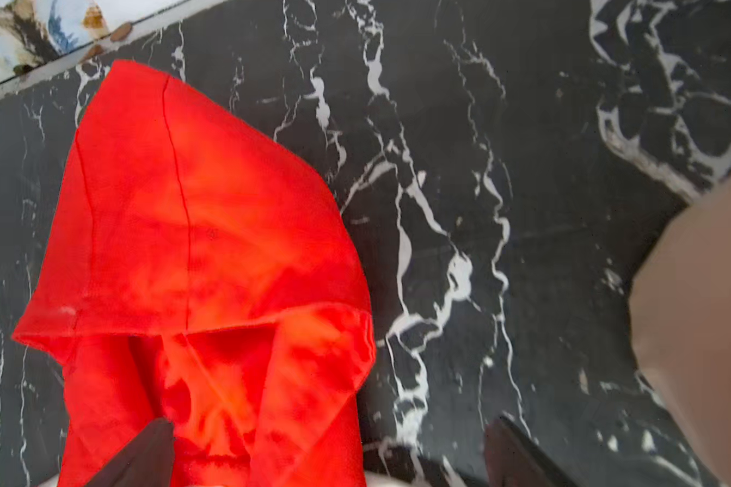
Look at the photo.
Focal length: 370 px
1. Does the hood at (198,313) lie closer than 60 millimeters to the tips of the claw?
nope
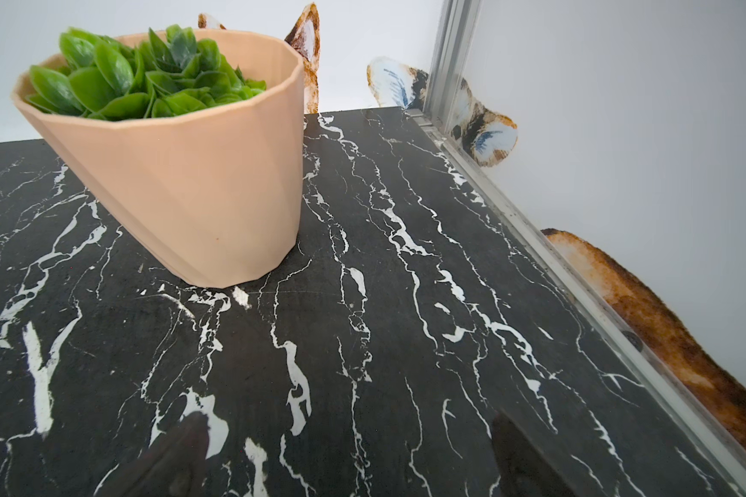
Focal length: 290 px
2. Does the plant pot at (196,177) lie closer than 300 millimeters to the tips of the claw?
yep
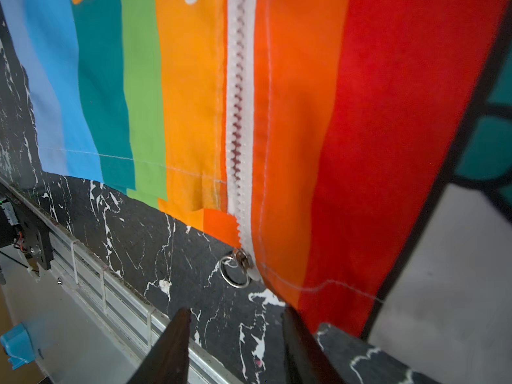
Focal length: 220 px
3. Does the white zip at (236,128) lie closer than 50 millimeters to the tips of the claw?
nope
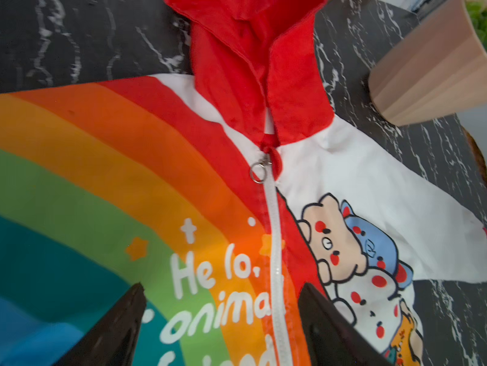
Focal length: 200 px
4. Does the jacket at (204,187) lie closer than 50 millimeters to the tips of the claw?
nope
